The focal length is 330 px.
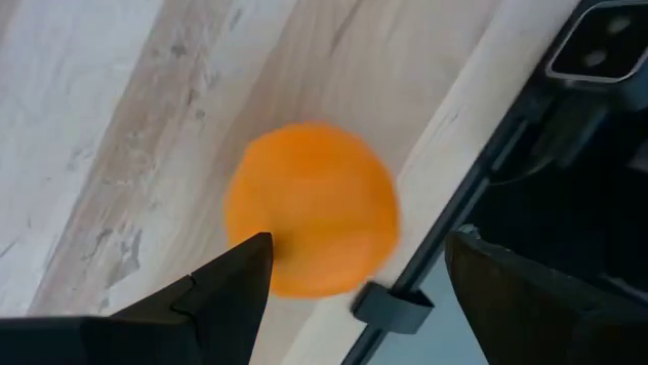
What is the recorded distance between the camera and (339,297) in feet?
0.70

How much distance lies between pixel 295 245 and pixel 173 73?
9.4 centimetres

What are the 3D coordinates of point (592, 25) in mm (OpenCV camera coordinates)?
(143, -84, 174)

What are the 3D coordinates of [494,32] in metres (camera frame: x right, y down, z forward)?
(0.094, -0.082, 0.180)

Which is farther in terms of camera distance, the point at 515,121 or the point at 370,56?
the point at 515,121

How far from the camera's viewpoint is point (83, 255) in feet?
0.53

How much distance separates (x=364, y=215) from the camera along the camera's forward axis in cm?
12.4

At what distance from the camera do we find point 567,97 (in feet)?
0.58

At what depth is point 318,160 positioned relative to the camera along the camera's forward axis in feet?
0.40

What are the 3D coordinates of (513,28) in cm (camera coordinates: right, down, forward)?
(10.5, -8.6, 18.2)

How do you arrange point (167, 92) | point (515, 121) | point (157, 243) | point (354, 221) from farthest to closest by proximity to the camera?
point (515, 121) > point (157, 243) > point (167, 92) > point (354, 221)

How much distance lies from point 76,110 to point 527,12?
0.754ft

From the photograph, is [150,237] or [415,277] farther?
[415,277]

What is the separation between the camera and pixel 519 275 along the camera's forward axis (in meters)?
0.07

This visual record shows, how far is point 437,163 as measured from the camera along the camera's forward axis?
198 mm

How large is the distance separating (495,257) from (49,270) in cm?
19.1

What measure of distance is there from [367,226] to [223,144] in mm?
82

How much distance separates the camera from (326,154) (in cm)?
12.5

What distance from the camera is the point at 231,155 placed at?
0.538 feet

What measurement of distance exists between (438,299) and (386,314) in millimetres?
44

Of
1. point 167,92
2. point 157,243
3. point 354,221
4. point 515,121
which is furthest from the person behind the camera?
point 515,121

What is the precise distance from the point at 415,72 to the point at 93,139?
0.516ft
